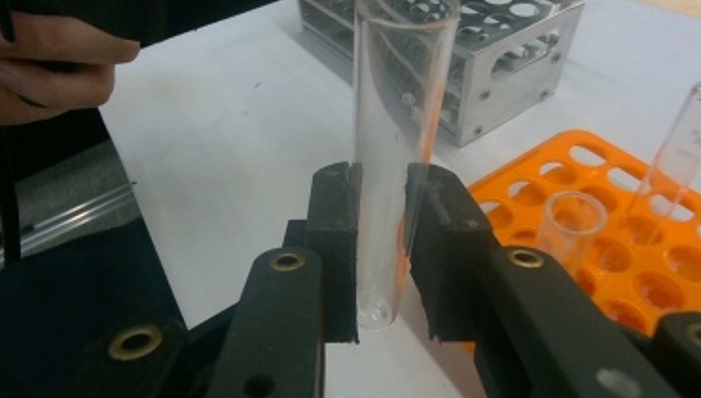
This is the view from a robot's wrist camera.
Estimate the real-world distance between the orange plastic rack at (633, 251) and the surface at (614, 207). 26 mm
Estimate the real-world distance between the surface at (406, 162) and the surface at (235, 25). 453 mm
Estimate the real-world distance between the surface at (341, 48) and the surface at (86, 160). 1237 mm
Estimate the real-world distance between the surface at (61, 126) and the surface at (48, 232). 299 mm
Given the orange plastic rack at (633, 251) and the surface at (406, 162), return the one farther from the camera. the orange plastic rack at (633, 251)
Identify the one closer to the camera: the surface at (61, 126) or the surface at (614, 207). the surface at (614, 207)
